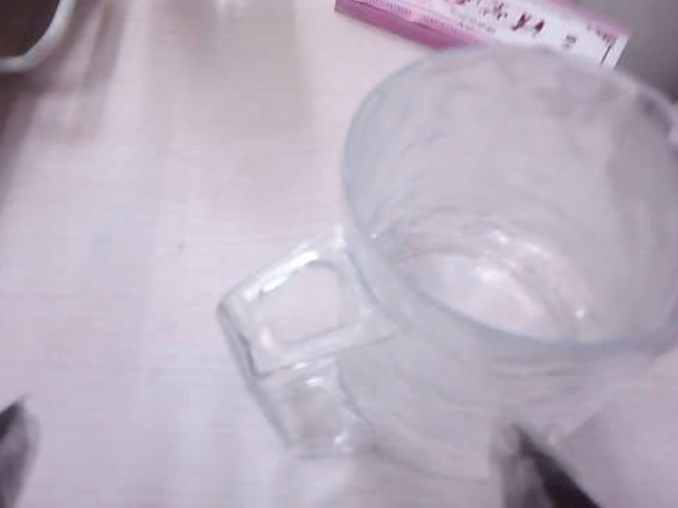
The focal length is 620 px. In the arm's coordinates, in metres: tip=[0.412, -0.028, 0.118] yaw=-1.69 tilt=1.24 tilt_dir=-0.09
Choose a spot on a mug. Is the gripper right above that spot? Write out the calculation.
Mug: at (516, 261)
Where the gripper would land: below the image
Offset right in the image ≈ 0.067 m
Offset up in the image ≈ 0.085 m
Image right, in the arm's axes = (cos(yaw), sin(yaw)) = (cos(-1.69), sin(-1.69)) = (-0.119, -0.993)
Image up, in the arm's axes = (-sin(yaw), cos(yaw)) = (0.993, -0.119)
Move = offset right × image right + offset up × image up = 0.067 × (-0.119, -0.993) + 0.085 × (0.993, -0.119) = (0.076, -0.077) m
Target = tip + move = (0.412, -0.028) + (0.076, -0.077) = (0.488, -0.105) m
Length of the move = √(0.076² + (-0.077)²) = 0.108 m
Lined up (within 0.02 m)? 0.108 ≥ 0.02, so no
